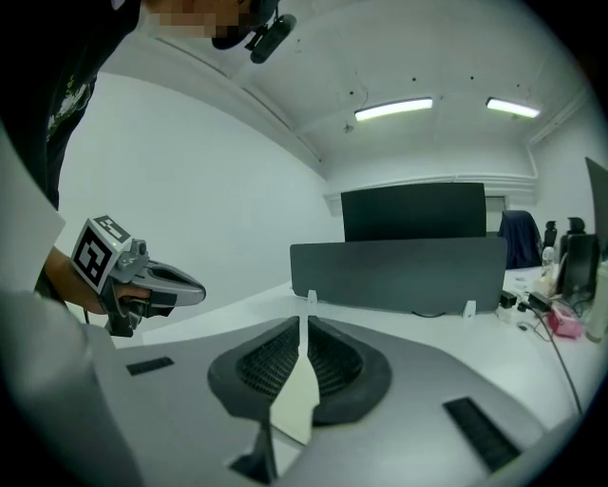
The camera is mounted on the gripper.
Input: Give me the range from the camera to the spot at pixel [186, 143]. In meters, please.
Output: The depth is 0.840 meters.
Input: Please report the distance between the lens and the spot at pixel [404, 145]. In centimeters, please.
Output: The camera is 228.7 centimeters from the spot at pixel [404, 145].
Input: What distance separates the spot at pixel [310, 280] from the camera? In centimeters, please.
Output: Approximately 58.6 centimeters.
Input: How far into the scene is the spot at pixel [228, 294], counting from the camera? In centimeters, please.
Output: 114.8 centimeters.
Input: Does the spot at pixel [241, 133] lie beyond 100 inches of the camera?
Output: No.
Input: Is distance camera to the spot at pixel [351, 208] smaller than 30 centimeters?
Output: No.
